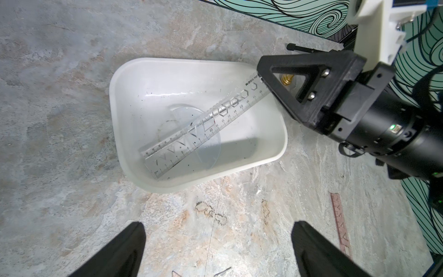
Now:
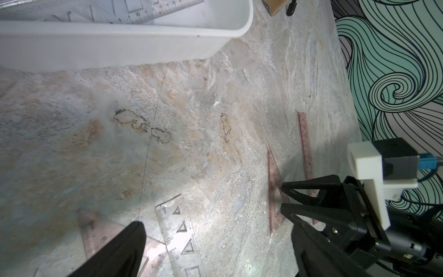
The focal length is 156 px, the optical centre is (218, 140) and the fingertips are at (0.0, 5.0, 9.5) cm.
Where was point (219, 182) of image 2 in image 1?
[259, 259]
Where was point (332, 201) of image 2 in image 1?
out of view
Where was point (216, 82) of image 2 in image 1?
[259, 175]
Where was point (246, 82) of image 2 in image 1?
[282, 172]
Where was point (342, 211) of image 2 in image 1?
out of view
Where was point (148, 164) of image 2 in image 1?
[212, 241]
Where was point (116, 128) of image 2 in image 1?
[196, 215]
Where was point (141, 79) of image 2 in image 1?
[211, 179]
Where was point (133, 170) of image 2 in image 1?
[203, 245]
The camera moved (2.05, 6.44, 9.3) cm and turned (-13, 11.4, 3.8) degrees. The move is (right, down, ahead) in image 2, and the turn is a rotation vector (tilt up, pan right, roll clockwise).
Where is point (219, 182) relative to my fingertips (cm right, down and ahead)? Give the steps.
Match in image 1: (259, 259)
Lens distortion: small, but non-square pixels can throw off triangulation
Estimated depth: about 20.0 cm
Right of the camera: about 0.1 cm
Down from the camera: about 4.9 cm
Offset = (right, down, depth) - fingertips = (0.1, 4.9, 20.0) - (0.0, 5.0, 9.5) = (0.1, -0.1, 10.5) cm
Is that point where the fingertips would close? no
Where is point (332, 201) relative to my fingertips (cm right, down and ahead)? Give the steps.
Match in image 1: out of view, so can't triangulate
Estimated depth: about 23.6 cm
Right of the camera: about 17.4 cm
Down from the camera: about 8.6 cm
Offset = (right, down, depth) - fingertips = (17.4, 8.6, 23.6) - (0.0, 5.0, 9.5) = (17.4, 3.6, 14.1) cm
Is that point where the fingertips would close? no
